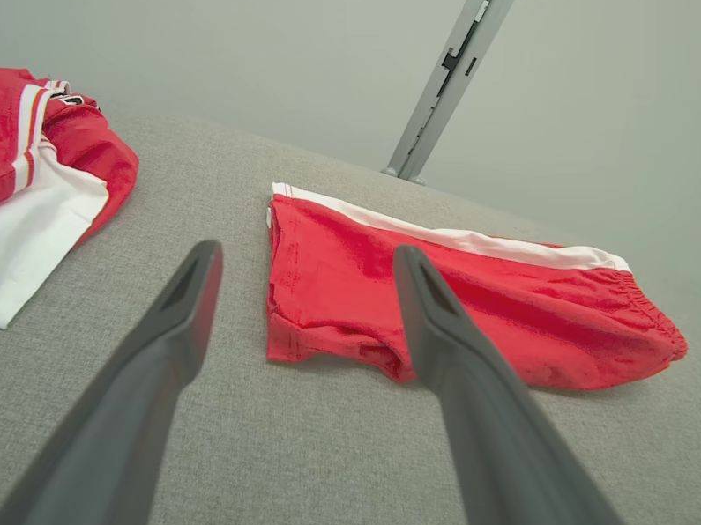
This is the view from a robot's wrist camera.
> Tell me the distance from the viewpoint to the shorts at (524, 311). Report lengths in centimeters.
About 32.8 cm from the camera.
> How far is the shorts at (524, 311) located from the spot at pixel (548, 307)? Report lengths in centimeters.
Estimated: 1.7 cm.
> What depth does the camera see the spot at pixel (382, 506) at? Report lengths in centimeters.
Roughly 22.4 cm from the viewpoint.
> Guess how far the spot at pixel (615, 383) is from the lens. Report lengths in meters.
0.334 m or so.
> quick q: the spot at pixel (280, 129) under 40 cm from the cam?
no
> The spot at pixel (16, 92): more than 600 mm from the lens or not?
no
